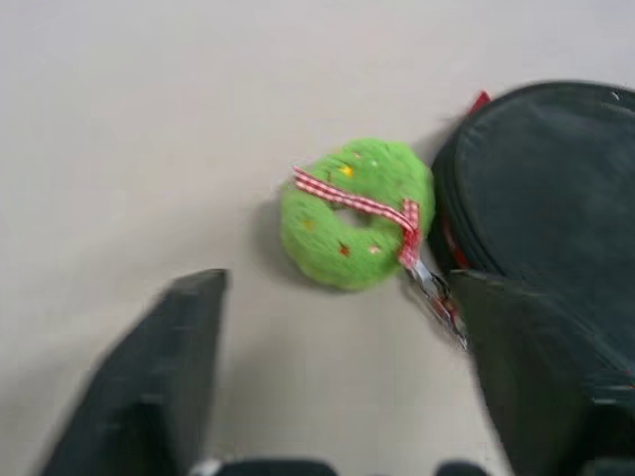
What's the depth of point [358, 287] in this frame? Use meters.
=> 0.168 m
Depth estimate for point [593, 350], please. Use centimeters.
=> 6.7 cm
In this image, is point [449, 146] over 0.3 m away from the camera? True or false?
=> false
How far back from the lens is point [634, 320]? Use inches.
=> 6.6 in
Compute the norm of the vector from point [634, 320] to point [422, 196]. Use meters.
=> 0.092 m
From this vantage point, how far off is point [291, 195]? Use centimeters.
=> 17.5 cm
